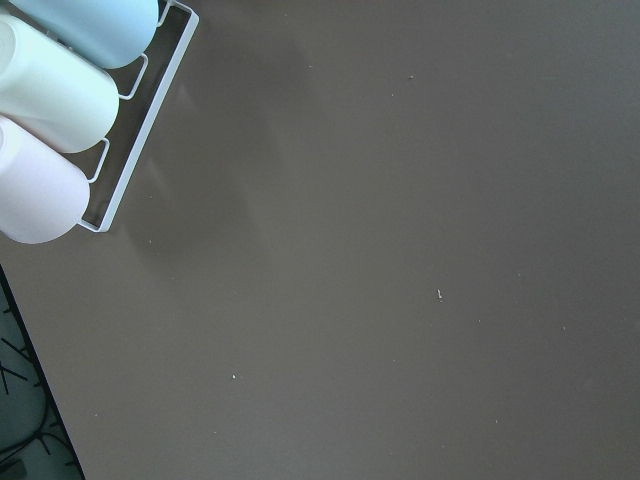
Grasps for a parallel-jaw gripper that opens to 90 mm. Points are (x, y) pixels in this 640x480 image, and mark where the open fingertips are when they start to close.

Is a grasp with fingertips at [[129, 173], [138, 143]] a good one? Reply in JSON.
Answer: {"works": false, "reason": "too_narrow"}

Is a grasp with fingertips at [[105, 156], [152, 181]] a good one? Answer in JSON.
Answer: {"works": false, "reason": "blocked"}

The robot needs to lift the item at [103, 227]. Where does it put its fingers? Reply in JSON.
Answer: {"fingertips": [[122, 150], [146, 166]]}

